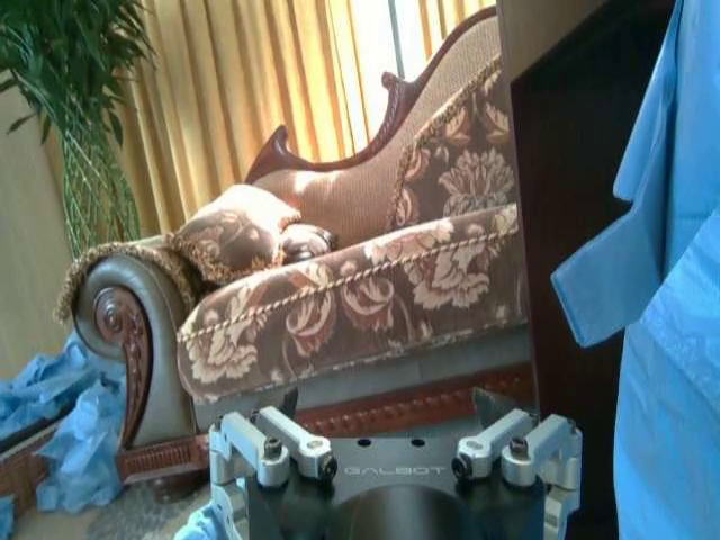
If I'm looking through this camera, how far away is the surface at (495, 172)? The camera sees the surface at (495, 172) at a depth of 1460 millimetres.
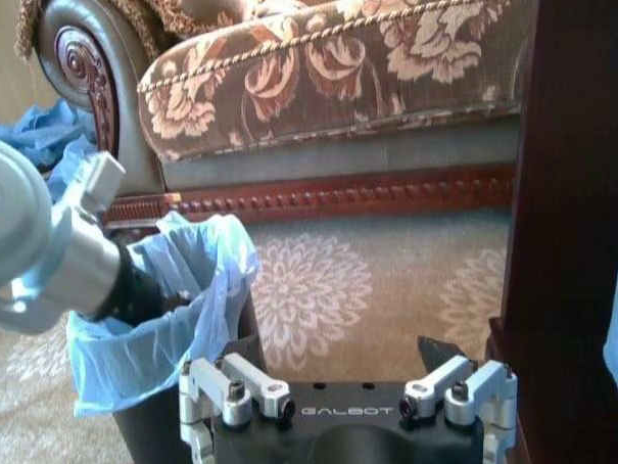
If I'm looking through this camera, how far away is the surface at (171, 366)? The camera sees the surface at (171, 366) at a depth of 380 millimetres.
